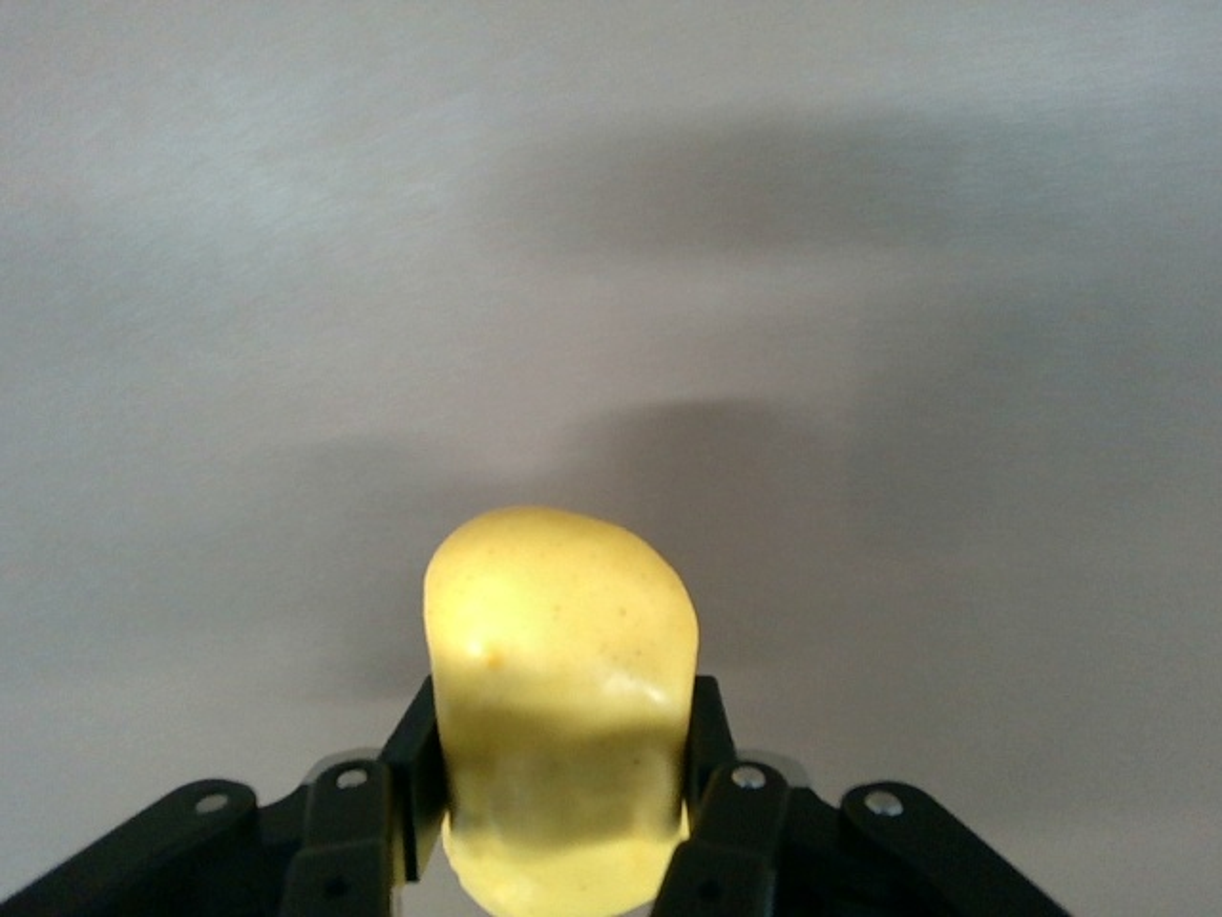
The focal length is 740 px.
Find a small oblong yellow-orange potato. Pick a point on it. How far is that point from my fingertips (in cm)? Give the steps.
Where the fingertips would meet: at (570, 746), depth ≈ 16.4 cm
Small oblong yellow-orange potato: at (562, 635), depth ≈ 11.6 cm
Forward = object depth - fingertip depth = 11.6 - 16.4 = -4.8 cm
Right of the fingertips ≈ 0.2 cm
Down from the fingertips ≈ -3.6 cm
Distance = sqrt(forward^2 + right^2 + down^2) = sqrt((-4.8)^2 + 0.2^2 + (-3.6)^2) = 6.0 cm
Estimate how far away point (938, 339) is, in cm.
19.9
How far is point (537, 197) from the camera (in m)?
0.185
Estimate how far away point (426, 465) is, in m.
0.210
